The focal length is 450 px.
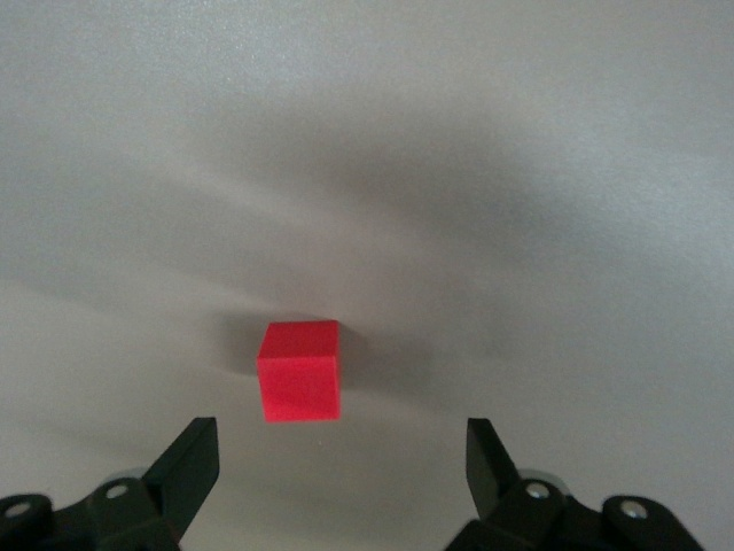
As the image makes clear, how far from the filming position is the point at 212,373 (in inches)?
9.33

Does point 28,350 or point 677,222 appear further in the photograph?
point 28,350

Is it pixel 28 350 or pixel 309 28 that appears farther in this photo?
pixel 28 350

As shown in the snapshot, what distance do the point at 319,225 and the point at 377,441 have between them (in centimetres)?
12.8

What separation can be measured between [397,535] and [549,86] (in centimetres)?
26.7

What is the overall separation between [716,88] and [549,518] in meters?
0.191

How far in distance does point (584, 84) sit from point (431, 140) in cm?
6.7

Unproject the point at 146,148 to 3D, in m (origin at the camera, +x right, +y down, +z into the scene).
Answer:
(-0.099, -0.058, 0.196)

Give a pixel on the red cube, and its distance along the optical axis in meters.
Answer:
[299, 372], 0.196 meters

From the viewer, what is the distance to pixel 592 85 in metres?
0.185

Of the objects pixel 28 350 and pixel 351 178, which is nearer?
pixel 351 178

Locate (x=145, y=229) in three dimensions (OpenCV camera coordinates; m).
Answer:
(-0.106, -0.024, 0.209)

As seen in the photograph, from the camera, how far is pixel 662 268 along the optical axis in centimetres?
21.5

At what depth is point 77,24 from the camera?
6.97 inches

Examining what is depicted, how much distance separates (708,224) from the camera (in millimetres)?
206

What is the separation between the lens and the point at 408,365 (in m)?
0.237

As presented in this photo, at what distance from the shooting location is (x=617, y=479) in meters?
0.265

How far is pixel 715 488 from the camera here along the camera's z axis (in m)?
0.268
